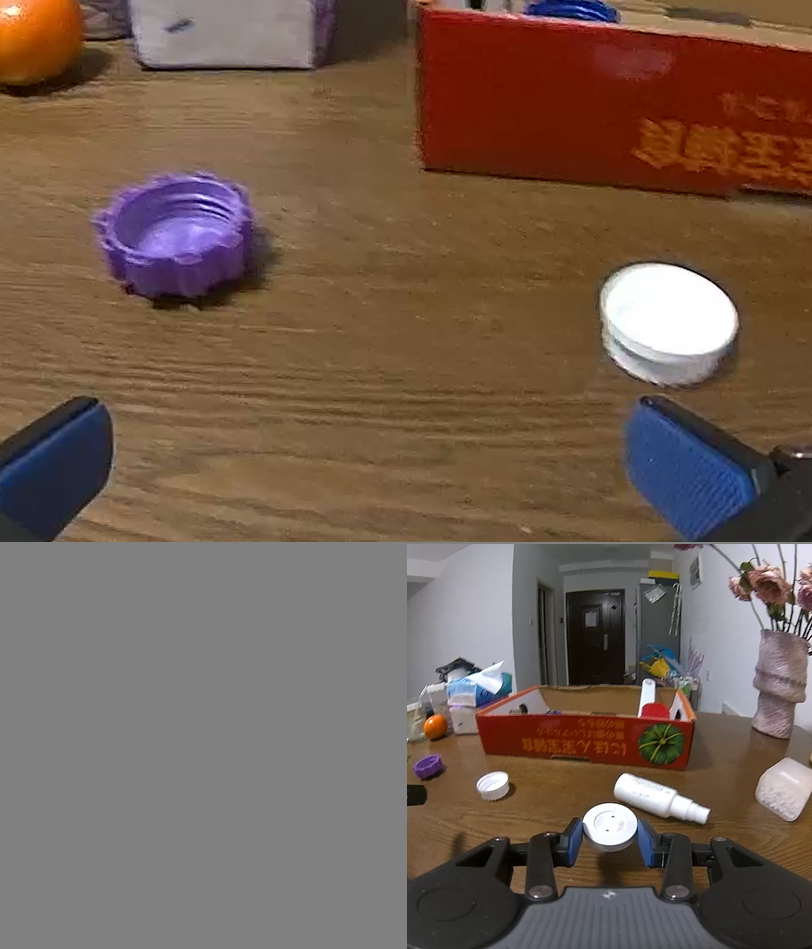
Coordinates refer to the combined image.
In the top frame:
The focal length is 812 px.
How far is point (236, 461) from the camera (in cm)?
21.0
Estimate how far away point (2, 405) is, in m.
0.225
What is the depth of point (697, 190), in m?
0.309
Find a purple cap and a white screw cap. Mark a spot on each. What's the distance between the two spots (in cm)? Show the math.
Purple cap: pixel (177, 233), depth ≈ 27.7 cm
White screw cap: pixel (668, 325), depth ≈ 22.8 cm
Gap across the image ≈ 15.8 cm
Depth gap = 27.7 - 22.8 = 4.9 cm
Distance = √(gap across the image² + depth gap²) = √(15.8² + 4.9²) = 16.5 cm
